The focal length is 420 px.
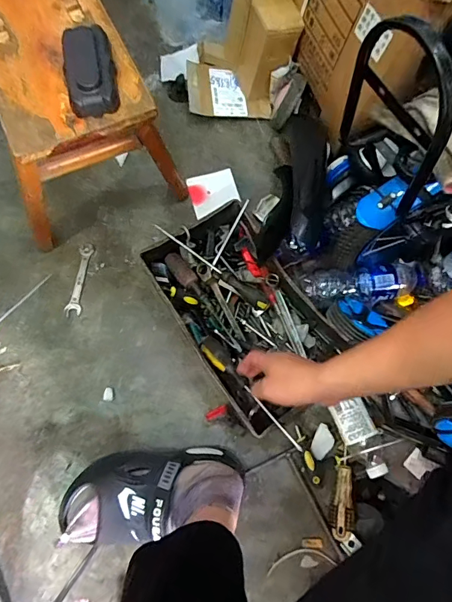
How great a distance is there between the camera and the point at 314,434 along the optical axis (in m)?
0.718

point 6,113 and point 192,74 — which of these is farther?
point 192,74

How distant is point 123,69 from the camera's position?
45.2cm

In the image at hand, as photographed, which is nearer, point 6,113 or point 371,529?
point 6,113

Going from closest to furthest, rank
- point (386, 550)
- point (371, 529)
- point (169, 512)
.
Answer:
point (386, 550)
point (169, 512)
point (371, 529)

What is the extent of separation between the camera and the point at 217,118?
920 mm

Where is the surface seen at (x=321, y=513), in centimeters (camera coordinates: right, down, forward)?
(15.7, 34.7, 68.1)

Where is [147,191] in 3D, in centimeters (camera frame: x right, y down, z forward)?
(-16.5, -23.1, 87.9)

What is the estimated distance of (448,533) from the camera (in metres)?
0.284

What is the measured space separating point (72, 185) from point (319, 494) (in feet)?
2.438

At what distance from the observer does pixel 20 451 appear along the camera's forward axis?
2.269 feet

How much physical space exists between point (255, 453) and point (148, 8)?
1057mm

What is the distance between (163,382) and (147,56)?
760mm

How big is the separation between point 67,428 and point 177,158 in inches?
22.43

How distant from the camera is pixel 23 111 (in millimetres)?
436

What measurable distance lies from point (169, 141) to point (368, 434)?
0.686 meters

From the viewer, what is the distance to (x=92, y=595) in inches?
25.06

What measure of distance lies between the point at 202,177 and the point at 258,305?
321mm

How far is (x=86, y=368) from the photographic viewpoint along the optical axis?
74.1 cm

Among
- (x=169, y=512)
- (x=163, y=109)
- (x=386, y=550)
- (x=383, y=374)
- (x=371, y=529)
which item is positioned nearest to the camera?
(x=386, y=550)

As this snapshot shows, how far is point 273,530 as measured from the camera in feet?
2.214

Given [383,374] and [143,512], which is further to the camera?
[143,512]

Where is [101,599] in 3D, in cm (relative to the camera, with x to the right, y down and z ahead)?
(-18.9, 45.6, 63.6)
